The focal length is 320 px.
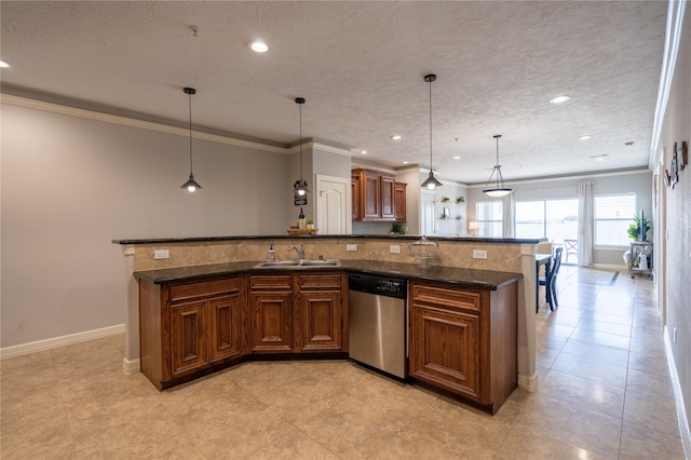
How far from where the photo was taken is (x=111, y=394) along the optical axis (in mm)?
2572

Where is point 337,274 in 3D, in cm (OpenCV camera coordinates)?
(-8, 43, 310)

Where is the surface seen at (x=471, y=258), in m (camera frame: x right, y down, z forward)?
(1.13, 0.26, 2.91)

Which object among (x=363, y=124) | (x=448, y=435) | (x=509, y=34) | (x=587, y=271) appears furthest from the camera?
(x=587, y=271)

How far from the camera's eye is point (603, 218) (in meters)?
8.85

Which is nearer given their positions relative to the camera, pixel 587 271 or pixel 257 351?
pixel 257 351

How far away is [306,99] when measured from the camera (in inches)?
146

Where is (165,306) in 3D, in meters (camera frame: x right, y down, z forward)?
(-1.44, 0.61, 2.58)

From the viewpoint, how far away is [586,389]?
101 inches

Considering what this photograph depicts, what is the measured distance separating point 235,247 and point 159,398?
1.56 m

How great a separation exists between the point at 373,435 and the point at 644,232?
9.19 m

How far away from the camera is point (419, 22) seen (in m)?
2.29

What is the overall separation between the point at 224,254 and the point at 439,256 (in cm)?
225

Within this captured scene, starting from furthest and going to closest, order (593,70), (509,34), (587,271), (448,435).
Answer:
(587,271)
(593,70)
(509,34)
(448,435)

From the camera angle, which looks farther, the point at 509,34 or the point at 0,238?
the point at 0,238

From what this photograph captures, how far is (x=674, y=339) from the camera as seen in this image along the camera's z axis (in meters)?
2.65

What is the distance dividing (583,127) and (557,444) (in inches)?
182

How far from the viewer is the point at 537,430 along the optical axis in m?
2.08

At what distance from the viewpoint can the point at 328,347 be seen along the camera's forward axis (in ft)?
10.2

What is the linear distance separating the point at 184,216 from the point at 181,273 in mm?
2046

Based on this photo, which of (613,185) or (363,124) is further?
(613,185)

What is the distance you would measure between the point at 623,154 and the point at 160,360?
28.8ft

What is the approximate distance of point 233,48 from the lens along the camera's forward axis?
2617 millimetres
